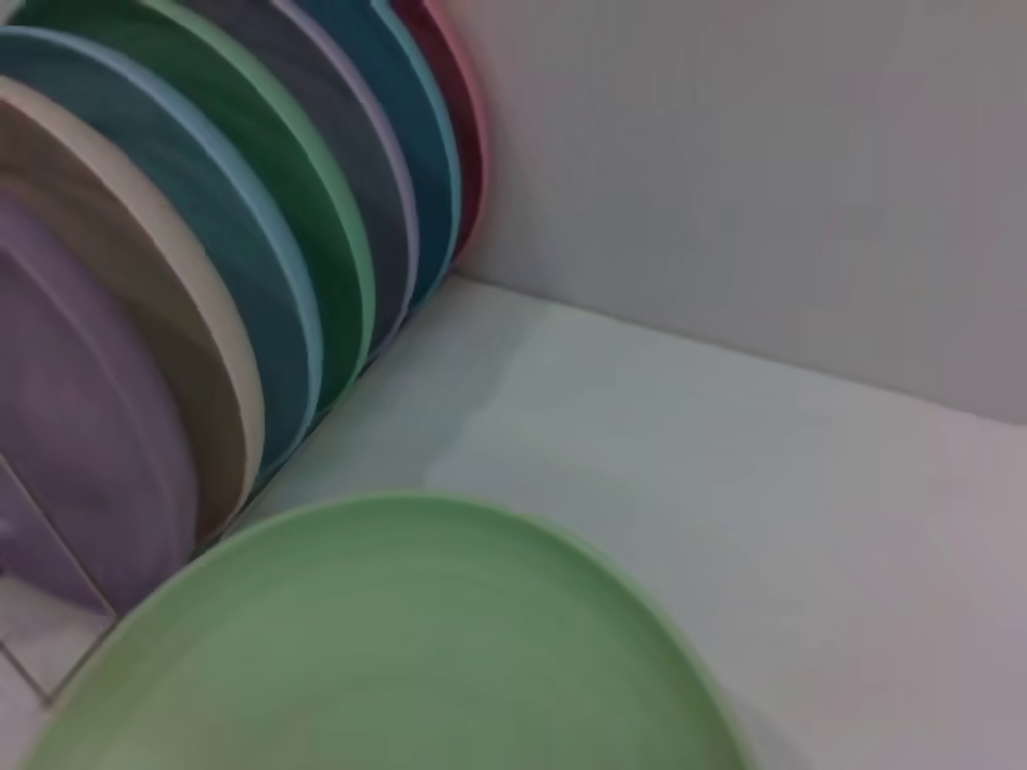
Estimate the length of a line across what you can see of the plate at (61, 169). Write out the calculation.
Real span ≈ 14.4 cm
Opposite edges: (26, 87), (252, 480)
Apparent span = √((252 - 26)² + (480 - 87)²) = 453 px
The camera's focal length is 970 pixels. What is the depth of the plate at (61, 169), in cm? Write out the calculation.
Depth = focal length · real span / apparent span = 970 · 14.4 / 453 = 30.8 cm
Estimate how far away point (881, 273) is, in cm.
40.5
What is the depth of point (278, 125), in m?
0.340
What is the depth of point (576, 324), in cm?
49.5
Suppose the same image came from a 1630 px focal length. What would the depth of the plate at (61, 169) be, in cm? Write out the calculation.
Depth = focal length · real span / apparent span = 1630 · 14.4 / 453 = 51.8 cm
